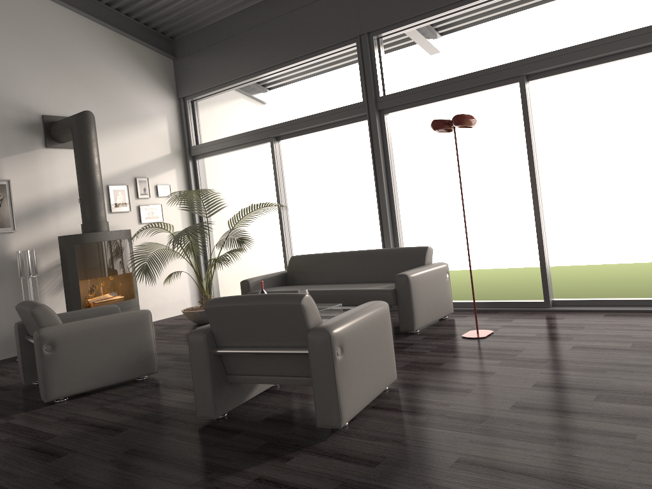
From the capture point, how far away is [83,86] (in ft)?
23.0

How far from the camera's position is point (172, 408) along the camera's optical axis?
3.59 metres

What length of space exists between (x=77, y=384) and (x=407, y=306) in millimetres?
2669

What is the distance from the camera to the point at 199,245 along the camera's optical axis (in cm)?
786

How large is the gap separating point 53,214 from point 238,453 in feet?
16.0

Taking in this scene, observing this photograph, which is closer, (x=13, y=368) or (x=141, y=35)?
(x=13, y=368)

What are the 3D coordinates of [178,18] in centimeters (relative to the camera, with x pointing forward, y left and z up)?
(759, 198, 275)

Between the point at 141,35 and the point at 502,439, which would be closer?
the point at 502,439

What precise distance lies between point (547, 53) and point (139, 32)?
5380mm

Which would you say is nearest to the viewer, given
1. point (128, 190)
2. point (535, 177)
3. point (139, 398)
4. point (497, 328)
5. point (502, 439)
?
point (502, 439)

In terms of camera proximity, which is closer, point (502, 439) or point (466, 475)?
point (466, 475)

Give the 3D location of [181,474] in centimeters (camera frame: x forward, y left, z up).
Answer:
(258, 66, -115)

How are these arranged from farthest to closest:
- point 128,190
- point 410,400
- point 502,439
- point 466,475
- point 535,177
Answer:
point 128,190, point 535,177, point 410,400, point 502,439, point 466,475

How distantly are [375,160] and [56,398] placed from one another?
3863mm

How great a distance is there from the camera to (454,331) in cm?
486

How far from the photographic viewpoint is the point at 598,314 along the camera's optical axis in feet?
16.0

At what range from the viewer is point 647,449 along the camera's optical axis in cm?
229

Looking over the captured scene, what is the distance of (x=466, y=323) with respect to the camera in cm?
512

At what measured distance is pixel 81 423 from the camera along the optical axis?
3.51 m

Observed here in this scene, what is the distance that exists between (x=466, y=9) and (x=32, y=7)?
495cm

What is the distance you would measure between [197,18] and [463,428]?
6564mm

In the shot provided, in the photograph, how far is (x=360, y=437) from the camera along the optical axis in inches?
109

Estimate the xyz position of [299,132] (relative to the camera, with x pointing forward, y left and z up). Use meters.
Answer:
(7.06, 0.33, 1.13)
